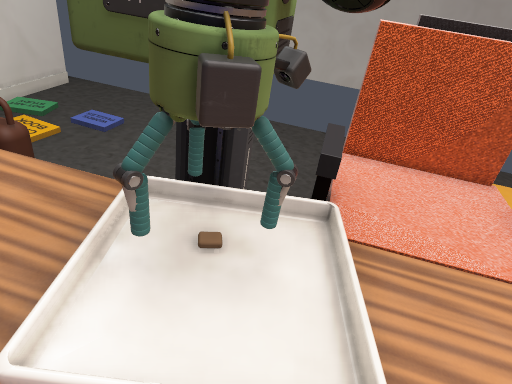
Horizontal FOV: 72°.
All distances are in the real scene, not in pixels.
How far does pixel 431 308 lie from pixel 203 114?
25.0 centimetres

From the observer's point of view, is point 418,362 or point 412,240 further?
point 412,240

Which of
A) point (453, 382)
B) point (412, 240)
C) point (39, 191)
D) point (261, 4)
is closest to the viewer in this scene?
point (261, 4)

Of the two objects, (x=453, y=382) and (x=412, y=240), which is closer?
(x=453, y=382)

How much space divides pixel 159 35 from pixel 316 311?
221 millimetres

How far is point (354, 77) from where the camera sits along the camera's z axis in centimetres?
412.3

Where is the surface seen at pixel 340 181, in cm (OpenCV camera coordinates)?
(25.6, -3.2, 106.2)

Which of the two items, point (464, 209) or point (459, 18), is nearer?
point (464, 209)

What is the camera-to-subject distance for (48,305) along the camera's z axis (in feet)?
0.733

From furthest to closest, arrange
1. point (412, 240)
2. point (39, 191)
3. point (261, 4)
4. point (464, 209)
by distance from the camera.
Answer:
point (464, 209), point (412, 240), point (39, 191), point (261, 4)

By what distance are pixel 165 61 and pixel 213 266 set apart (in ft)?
0.555

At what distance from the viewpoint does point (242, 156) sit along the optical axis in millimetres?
718

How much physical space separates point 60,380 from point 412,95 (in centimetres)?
116.4

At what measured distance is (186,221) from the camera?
1.136ft

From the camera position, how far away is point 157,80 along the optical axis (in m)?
0.216

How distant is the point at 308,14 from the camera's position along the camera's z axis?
3.929 m

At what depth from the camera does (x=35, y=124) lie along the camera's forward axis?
2.122 metres

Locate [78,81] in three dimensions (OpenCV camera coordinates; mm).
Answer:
(-1531, -953, 3026)

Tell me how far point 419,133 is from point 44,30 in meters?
2.779

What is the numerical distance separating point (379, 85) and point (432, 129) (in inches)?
8.90

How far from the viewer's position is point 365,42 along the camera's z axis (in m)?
3.920

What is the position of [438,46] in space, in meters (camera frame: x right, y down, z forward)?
(0.531, -0.423, 1.021)

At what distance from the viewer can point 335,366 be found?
23.5 centimetres
